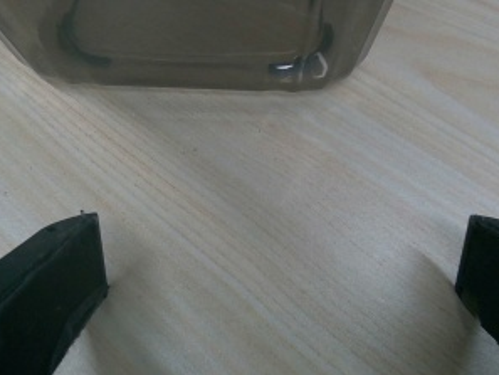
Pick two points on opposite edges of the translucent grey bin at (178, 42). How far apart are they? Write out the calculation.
Real size ≈ 13.9 cm
Edge pixels: (7, 46), (370, 46)
Size in pixels = 370 - 7 = 363 px
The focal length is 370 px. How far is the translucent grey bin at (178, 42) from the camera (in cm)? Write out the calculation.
Depth = focal length · real size / size in pixels = 370 · 13.9 / 363 = 14.2 cm
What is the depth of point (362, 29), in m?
0.14
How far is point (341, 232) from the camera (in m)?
0.11
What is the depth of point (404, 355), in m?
0.09
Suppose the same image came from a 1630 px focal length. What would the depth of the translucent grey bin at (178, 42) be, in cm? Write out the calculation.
Depth = focal length · real size / size in pixels = 1630 · 13.9 / 363 = 62.4 cm
